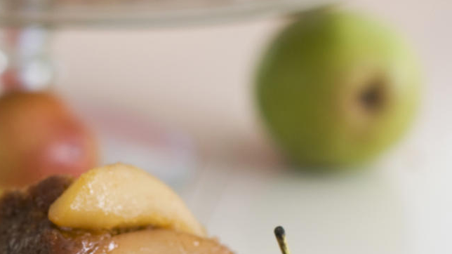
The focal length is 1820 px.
- estimated depth of the red-blushed pear at (x=8, y=152): 73.6 centimeters
- viewer distance to the green pear at (x=338, y=88): 78.9 centimeters
- point (x=237, y=118) depth (from camera): 90.7 centimeters
- viewer distance to point (x=377, y=207): 78.1 centimeters
- depth reading for point (x=196, y=1): 70.6 centimeters
- viewer distance to point (x=22, y=104): 75.1 centimeters
